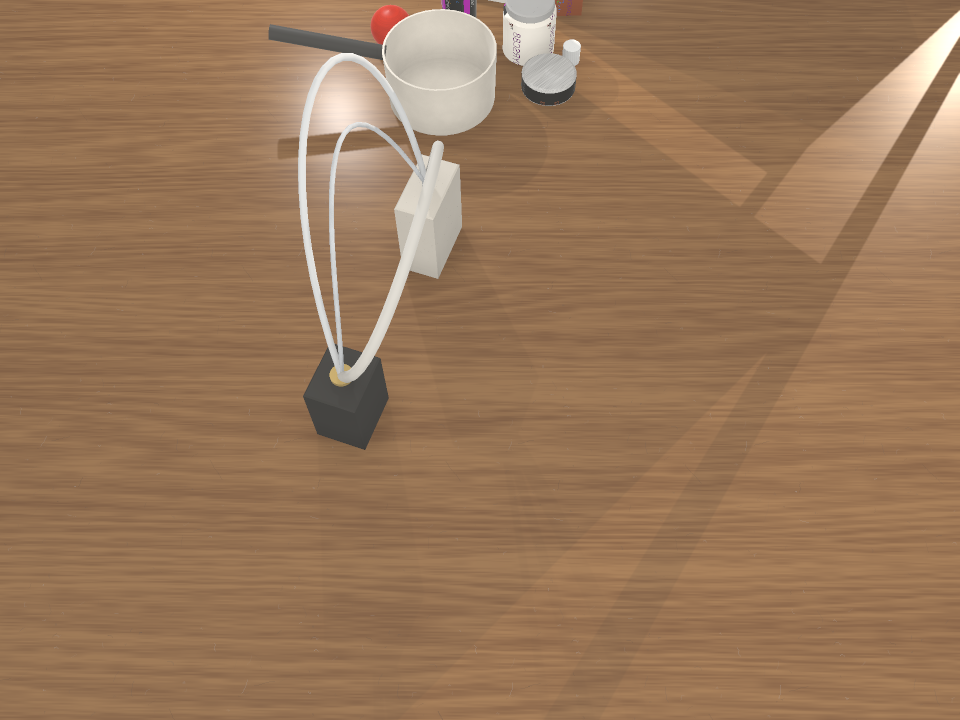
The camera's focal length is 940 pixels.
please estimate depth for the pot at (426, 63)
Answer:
In camera coordinates, the pot at (426, 63) has a depth of 150 centimetres.
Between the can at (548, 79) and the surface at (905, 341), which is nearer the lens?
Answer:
Checking the surface at (905, 341) against the can at (548, 79), the one with less depth is the surface at (905, 341).
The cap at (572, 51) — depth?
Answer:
The scene depth at the cap at (572, 51) is 148 centimetres.
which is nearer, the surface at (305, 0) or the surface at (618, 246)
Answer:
From the camera's viewpoint, the closer of the surface at (305, 0) and the surface at (618, 246) is the surface at (618, 246).
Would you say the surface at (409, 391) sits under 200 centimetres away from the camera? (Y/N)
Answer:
Y
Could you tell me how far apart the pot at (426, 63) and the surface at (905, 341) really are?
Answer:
The direct distance between the pot at (426, 63) and the surface at (905, 341) works out to 83 centimetres.
